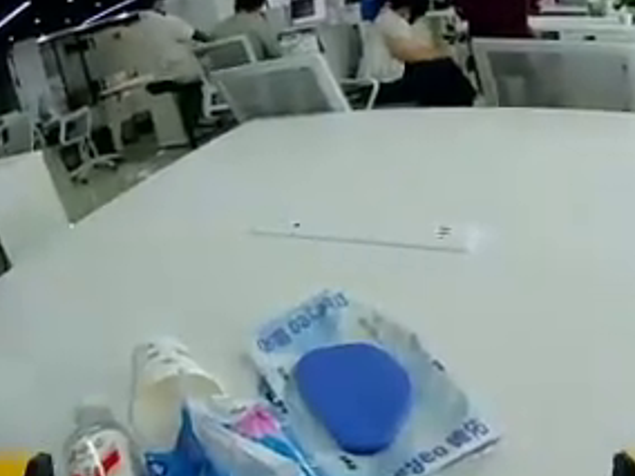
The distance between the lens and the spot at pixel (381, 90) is 2603 mm.
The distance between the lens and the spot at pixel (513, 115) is 973 mm.
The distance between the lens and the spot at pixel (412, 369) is 351 mm.
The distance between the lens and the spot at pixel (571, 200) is 584 mm.
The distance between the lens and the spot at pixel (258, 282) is 557 mm.
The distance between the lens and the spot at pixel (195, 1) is 4635 mm.
